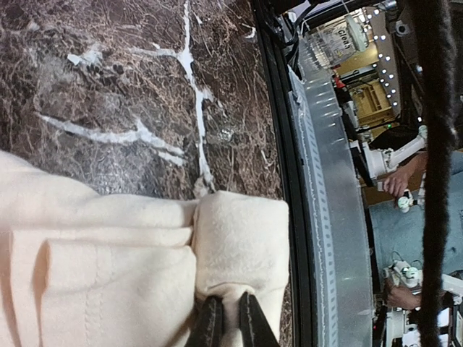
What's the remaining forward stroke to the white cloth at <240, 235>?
1.3 centimeters
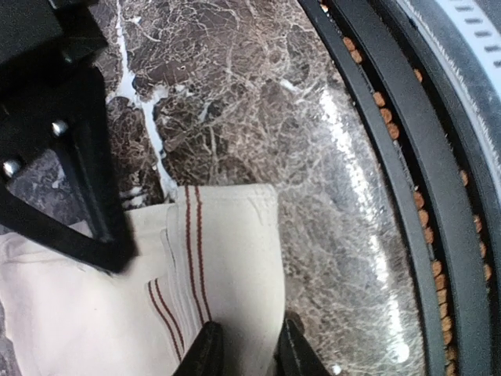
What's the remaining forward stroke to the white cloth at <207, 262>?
2.6 centimeters
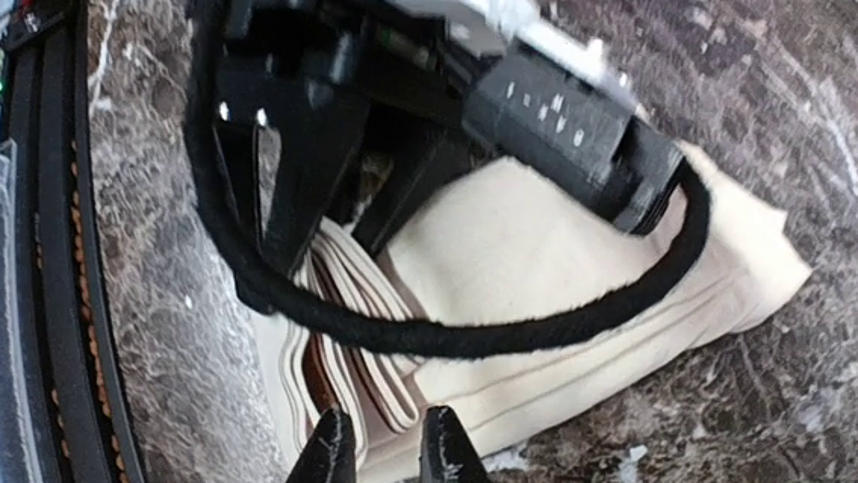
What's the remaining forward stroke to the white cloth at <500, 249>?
9.6 centimeters
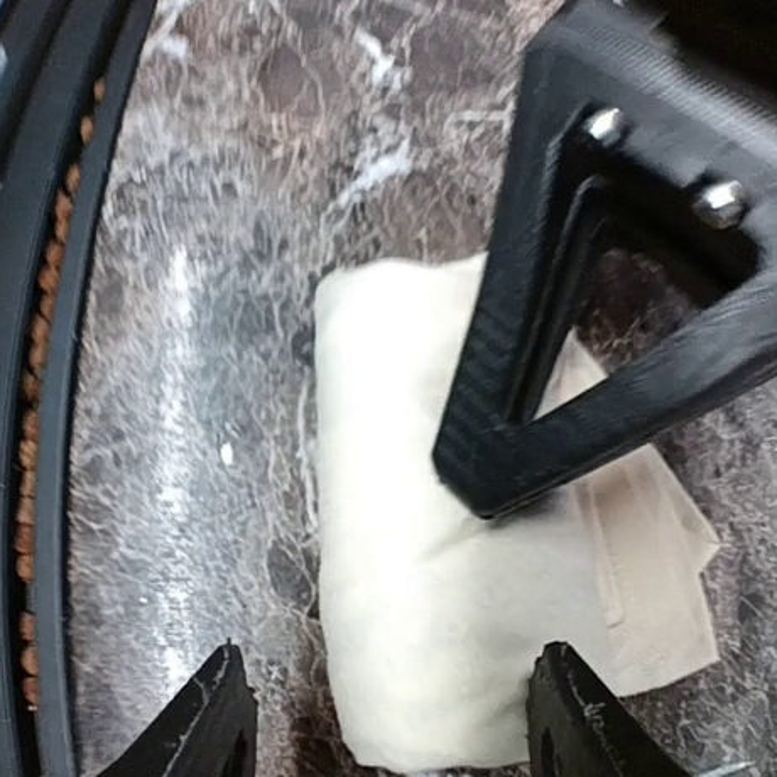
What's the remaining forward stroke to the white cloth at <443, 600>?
1.0 centimeters
